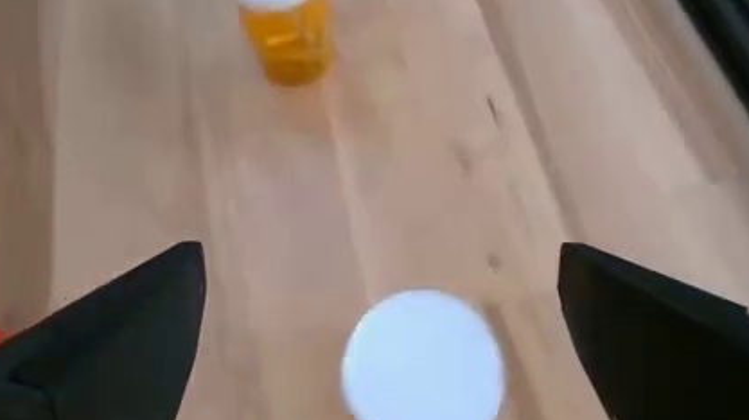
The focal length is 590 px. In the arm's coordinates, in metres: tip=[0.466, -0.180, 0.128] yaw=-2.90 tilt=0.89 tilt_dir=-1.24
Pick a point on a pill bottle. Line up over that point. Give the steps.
Pill bottle: at (421, 376)
Where the gripper would land: (399, 346)
Gap right in the image ≈ 0.006 m
Gap up in the image ≈ -0.009 m
Image right, in the arm's axes = (cos(yaw), sin(yaw)) = (cos(-2.90), sin(-2.90)) = (-0.971, -0.239)
Image up, in the arm's axes = (-sin(yaw), cos(yaw)) = (0.239, -0.971)
Move = gap right * image right + gap up * image up = 0.006 * (-0.971, -0.239) + (-0.009) * (0.239, -0.971) = (-0.008, 0.007) m
Target = tip + move = (0.466, -0.180) + (-0.008, 0.007) = (0.458, -0.173) m
Length of the move = sqrt((-0.008)^2 + 0.007^2) = 0.011 m
Lined up before moving (within 0.02 m)? 0.011 < 0.02, so yes
